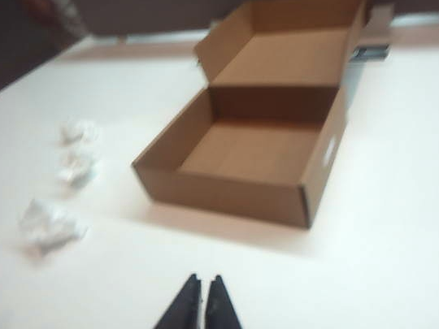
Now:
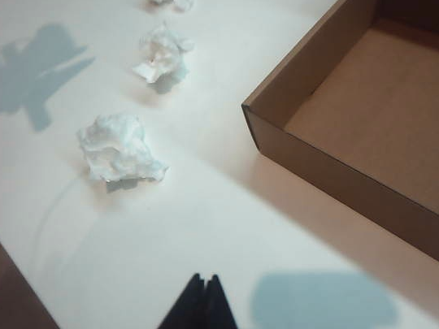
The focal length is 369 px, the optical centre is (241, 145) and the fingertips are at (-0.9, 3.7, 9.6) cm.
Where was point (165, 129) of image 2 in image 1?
[84, 208]
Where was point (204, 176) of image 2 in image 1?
[115, 225]
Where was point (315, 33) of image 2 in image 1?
[174, 122]
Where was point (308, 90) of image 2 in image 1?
[178, 160]
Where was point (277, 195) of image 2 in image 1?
[167, 219]
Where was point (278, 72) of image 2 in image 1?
[154, 143]
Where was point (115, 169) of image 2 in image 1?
[47, 232]
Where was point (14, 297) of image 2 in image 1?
out of view
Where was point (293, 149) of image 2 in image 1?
[175, 184]
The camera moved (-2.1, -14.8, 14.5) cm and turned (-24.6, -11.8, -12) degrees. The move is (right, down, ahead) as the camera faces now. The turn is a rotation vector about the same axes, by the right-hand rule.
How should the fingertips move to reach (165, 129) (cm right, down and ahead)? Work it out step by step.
In image 1: (84, 208)
Lens distortion: small
Corrected for the turn = (84, 208) rotated by (24.6, 11.8, 12) degrees = (172, 23)
Shift in y = 23 − 129 = -106 px
Pixels from centre = 23 − 145 = -122 px
Depth = (focal length × move down − pixels from centre × move ahead) ÷ shift = (369 × (-14.8) − (-122) × 14.5) ÷ (-106) = (-5461.2 − (-1769)) ÷ (-106) = -3692.2 ÷ (-106) = 34.8 cm
Right of the camera = (x − centre x) × depth ÷ focal length = (165 − 241) × 34.8 ÷ 369 = -7.2 cm
Down from the camera = (y − centre y) × depth ÷ focal length = (129 − 145) × 34.8 ÷ 369 = -1.5 cm
Offset = (right, down, depth) − fingertips = (-7.2, -1.5, 34.8) − (-0.9, 3.7, 9.6) = (-6.3, -5.2, 25.2) cm
If I closed now, would that point be between the fingertips? no
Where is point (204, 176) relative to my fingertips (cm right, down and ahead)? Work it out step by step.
In image 1: (115, 225)
Lens distortion: small
Corrected for the turn = (115, 225) rotated by (24.6, 11.8, 12) degrees = (198, 45)
Shift in y = 45 − 176 = -131 px
Pixels from centre = 45 − 145 = -100 px
Depth = (focal length × move down − pixels from centre × move ahead) ÷ shift = (369 × (-14.8) − (-100) × 14.5) ÷ (-131) = (-5461.2 − (-1450)) ÷ (-131) = -4011.2 ÷ (-131) = 30.6 cm
Right of the camera = (x − centre x) × depth ÷ focal length = (204 − 241) × 30.6 ÷ 369 = -3.1 cm
Down from the camera = (y − centre y) × depth ÷ focal length = (176 − 145) × 30.6 ÷ 369 = 2.6 cm
Offset = (right, down, depth) − fingertips = (-3.1, 2.6, 30.6) − (-0.9, 3.7, 9.6) = (-2.2, -1.1, 21.0) cm
If I closed now, would that point be between the fingertips? no
